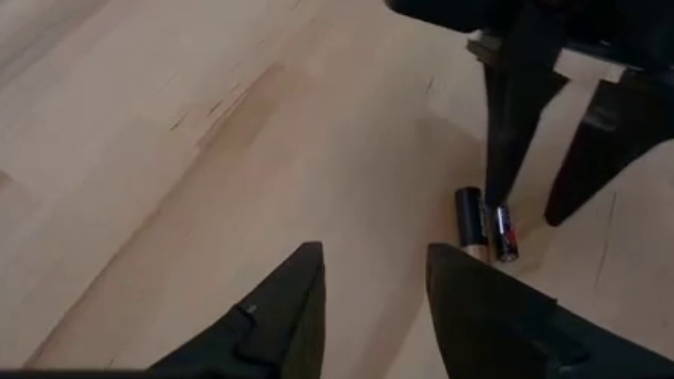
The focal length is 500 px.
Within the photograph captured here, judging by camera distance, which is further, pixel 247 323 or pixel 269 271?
pixel 269 271

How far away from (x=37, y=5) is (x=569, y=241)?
1.114 feet

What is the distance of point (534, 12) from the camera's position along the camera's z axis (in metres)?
0.188

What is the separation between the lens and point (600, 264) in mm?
264

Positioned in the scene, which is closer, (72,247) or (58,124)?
(72,247)

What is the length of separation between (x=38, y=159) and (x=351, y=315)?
179mm

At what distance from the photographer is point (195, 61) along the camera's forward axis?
0.289 m

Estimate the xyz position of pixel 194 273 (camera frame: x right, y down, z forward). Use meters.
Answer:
(-0.069, 0.040, 0.237)

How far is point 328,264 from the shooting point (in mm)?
247

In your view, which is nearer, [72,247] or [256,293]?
[256,293]

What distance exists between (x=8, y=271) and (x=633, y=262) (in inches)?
12.39

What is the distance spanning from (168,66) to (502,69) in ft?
0.618

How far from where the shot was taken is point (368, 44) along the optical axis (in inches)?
12.17

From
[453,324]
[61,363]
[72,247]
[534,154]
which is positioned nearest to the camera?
[453,324]

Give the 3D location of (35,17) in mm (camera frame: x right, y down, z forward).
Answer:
(-181, -104, 289)

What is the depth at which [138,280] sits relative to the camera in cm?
23.2

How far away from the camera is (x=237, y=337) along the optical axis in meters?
0.065

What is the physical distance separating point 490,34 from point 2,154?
0.245 metres

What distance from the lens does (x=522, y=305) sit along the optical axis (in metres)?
0.075

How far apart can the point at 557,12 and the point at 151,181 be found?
20.3cm

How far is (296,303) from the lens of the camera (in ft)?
0.248

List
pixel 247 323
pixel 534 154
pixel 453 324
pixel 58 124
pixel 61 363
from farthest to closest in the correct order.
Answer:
pixel 534 154, pixel 58 124, pixel 61 363, pixel 453 324, pixel 247 323

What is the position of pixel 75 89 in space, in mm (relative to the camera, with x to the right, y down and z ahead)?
(-147, -56, 272)
